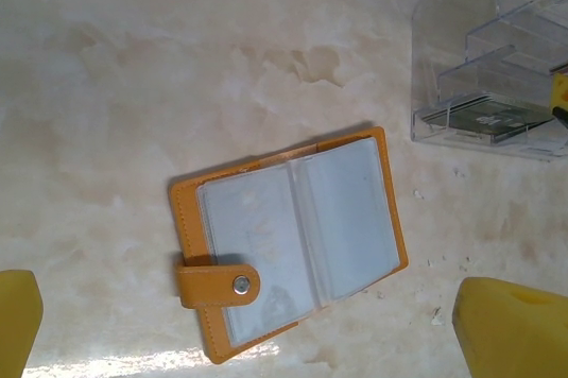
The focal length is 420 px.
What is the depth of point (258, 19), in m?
0.262
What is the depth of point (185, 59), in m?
0.237
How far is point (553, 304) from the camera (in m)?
0.076
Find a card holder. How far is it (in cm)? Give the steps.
Position in the image: (297, 224)
Edge pixels: (266, 158), (309, 313)
Size in the image = √((309 − 266)² + (313 − 158)²) = 161 px
True size ≈ 9.8 cm
Distance = focal length × true size / size in the image = 420 × 9.8 / 161 = 25.6 cm
